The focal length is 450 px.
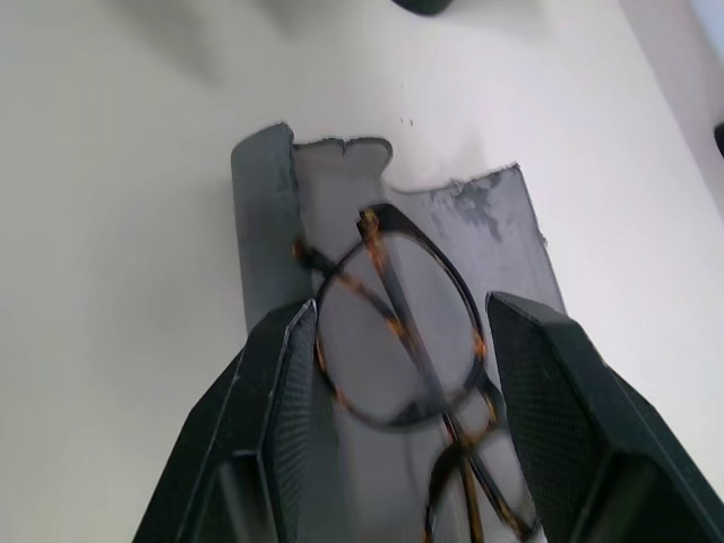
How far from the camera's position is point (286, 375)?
0.070 meters

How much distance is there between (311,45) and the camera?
0.188 meters

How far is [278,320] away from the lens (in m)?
0.082

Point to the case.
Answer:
[266,216]

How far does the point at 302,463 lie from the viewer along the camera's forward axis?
0.250 ft

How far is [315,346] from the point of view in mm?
108

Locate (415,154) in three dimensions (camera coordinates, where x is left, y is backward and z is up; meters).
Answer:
(-0.026, -0.199, 0.052)

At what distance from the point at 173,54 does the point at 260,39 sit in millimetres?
37

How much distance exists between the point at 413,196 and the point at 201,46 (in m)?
0.099

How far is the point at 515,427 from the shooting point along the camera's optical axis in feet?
0.283

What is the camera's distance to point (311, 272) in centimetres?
11.3

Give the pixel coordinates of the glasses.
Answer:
(396, 341)

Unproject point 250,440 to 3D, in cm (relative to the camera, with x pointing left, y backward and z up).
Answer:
(1.4, -6.0, -2.3)

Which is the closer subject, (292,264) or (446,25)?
(292,264)

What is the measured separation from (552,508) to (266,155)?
0.105 m

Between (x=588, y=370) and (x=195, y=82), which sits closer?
(x=588, y=370)

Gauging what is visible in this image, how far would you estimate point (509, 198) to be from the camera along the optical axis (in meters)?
0.195

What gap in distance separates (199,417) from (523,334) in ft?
0.185

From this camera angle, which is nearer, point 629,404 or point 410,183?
point 629,404
